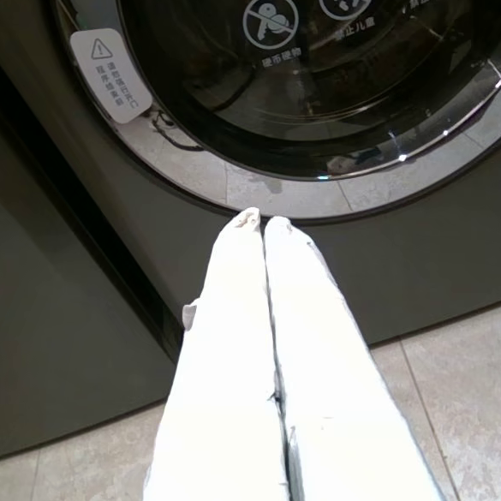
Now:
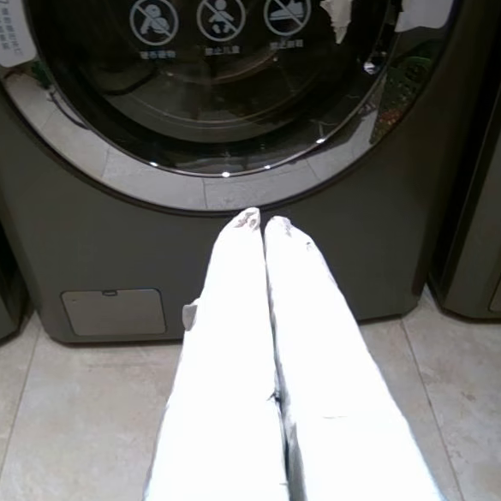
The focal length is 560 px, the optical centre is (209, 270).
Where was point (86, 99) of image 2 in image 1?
[212, 130]
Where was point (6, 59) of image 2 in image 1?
[122, 115]
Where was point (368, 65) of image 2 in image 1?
out of view
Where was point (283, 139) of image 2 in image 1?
[440, 105]
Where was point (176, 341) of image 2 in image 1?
hidden
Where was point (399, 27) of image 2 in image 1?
out of view
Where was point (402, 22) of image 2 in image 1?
out of view
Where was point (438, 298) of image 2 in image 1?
out of view
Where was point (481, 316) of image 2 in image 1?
out of view
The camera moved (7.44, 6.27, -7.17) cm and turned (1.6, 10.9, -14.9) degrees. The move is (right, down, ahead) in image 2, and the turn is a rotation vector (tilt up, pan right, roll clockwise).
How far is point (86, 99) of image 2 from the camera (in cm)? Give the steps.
In image 1: (212, 130)
Lens distortion: small
Without the rotation = (212, 130) rotated by (-1.6, -10.9, 14.9) degrees = (140, 137)
Parallax in x = 140 - 86 = 54 px
Pixels from centre = 140 - 209 = -69 px
Depth = (focal length · move right - pixels from centre · move ahead) / parallax = (560 · 7.44 - (-69) · (-7.17)) / 54 = (4166.4 - 494.73) / 54 = 3671.67 / 54 = 68.0 cm
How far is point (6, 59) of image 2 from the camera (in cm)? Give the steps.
In image 1: (122, 115)
Lens distortion: small
Without the rotation = (122, 115) rotated by (-1.6, -10.9, 14.9) degrees = (54, 94)
Parallax in x = 54 - 6 = 48 px
Pixels from centre = 54 - 209 = -155 px
Depth = (focal length · move right - pixels from centre · move ahead) / parallax = (560 · 7.44 - (-155) · (-7.17)) / 48 = (4166.4 - 1111.35) / 48 = 3055.05 / 48 = 63.6 cm
